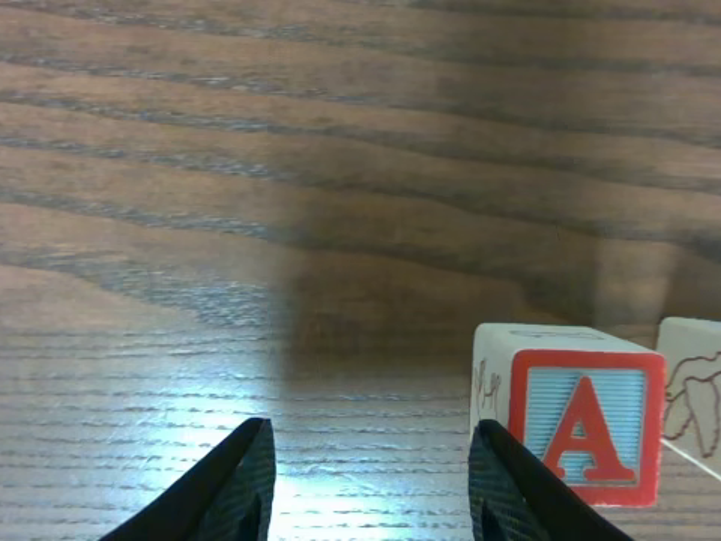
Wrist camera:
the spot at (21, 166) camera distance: 119 mm.
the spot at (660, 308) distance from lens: 119 mm.
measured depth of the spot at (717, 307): 119 mm.
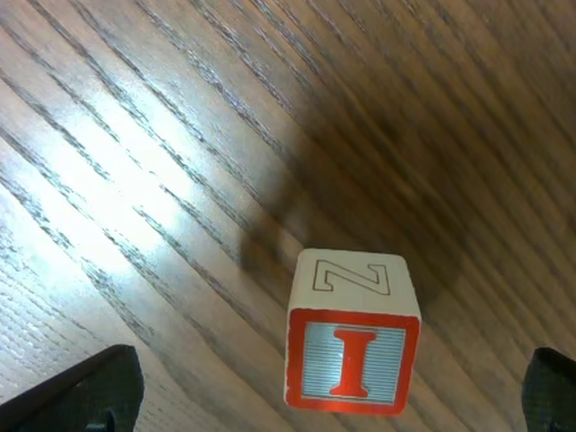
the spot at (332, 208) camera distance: 121 mm.
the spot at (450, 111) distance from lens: 108 mm.
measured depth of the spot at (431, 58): 105 mm.
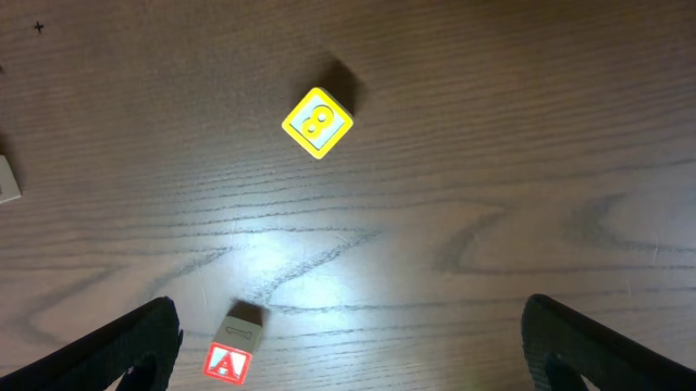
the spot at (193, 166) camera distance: 236 mm.
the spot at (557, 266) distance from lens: 250 mm.
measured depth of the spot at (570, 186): 233 mm.
